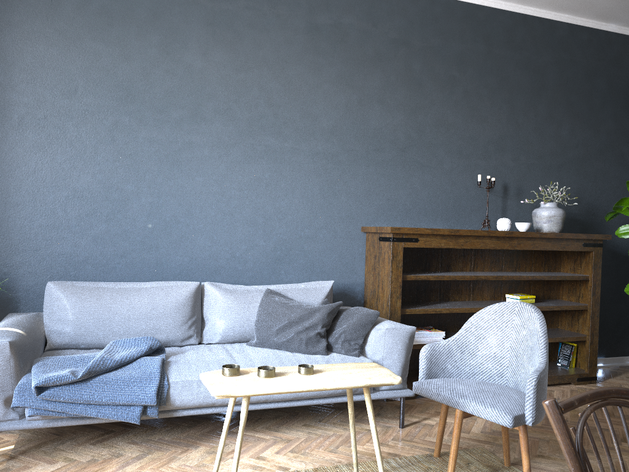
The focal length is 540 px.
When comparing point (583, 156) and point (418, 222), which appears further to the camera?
point (583, 156)

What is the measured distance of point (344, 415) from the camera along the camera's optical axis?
11.0 ft

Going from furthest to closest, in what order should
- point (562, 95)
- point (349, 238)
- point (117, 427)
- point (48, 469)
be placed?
point (562, 95) → point (349, 238) → point (117, 427) → point (48, 469)

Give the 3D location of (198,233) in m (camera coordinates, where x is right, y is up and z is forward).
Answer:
(-0.77, 0.07, 3.60)

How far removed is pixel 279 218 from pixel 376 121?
1033 mm

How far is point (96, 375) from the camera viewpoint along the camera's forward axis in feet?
8.48

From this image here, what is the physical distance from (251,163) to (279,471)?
2.01 m

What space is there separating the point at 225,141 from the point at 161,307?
47.1 inches

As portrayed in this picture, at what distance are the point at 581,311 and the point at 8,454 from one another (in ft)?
13.3

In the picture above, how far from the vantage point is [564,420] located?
106 cm

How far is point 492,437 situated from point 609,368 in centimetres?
237

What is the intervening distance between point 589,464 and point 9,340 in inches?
94.7

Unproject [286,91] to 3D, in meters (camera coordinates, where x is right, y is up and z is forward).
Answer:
(-0.19, 1.06, 3.78)

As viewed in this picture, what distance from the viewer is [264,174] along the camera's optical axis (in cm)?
374

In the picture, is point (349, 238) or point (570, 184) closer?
point (349, 238)

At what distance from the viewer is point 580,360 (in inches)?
172

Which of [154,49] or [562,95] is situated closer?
[154,49]

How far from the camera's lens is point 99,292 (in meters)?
3.10

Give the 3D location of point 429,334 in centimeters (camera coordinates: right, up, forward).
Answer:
(80, -62, 378)

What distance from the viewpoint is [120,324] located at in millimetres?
3074

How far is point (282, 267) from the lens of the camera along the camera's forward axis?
150 inches

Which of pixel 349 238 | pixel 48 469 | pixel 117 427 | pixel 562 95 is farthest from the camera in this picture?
pixel 562 95

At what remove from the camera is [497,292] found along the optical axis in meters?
4.38
